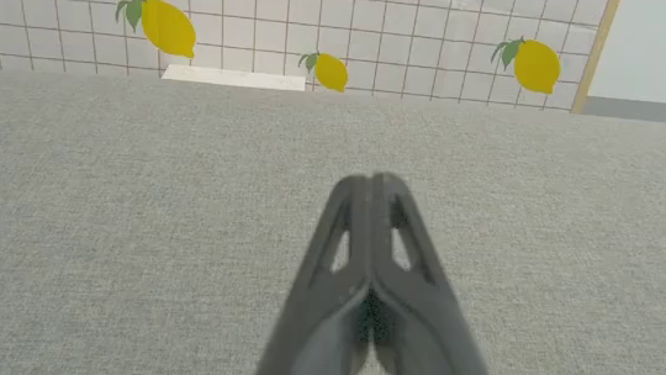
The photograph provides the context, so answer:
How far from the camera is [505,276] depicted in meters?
0.297

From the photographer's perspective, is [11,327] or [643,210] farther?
[643,210]

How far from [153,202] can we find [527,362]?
0.198 meters

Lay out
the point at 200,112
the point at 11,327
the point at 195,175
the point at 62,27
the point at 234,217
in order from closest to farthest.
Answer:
1. the point at 11,327
2. the point at 234,217
3. the point at 195,175
4. the point at 200,112
5. the point at 62,27

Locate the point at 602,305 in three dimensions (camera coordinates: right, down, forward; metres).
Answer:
(0.127, 0.056, 0.288)

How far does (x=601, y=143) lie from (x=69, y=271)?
0.356 meters

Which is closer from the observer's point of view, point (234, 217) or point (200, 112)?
point (234, 217)

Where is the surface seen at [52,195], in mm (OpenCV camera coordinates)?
(-149, 4, 321)

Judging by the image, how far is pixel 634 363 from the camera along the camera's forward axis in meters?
0.262

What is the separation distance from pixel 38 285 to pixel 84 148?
11.6cm

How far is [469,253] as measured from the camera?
0.311 m

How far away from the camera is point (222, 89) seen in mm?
447

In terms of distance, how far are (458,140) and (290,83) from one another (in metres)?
0.584

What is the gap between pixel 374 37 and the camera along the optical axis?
943mm

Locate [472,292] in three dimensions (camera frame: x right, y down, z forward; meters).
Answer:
(0.065, 0.049, 0.286)

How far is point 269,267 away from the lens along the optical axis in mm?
287

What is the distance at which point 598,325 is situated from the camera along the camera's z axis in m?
0.277

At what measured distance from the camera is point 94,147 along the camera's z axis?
364 millimetres

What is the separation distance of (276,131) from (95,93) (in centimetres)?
13.7

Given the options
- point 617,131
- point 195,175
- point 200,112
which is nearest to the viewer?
point 195,175

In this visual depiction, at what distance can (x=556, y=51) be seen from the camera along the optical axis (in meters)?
0.958

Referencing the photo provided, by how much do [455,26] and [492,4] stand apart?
65 mm
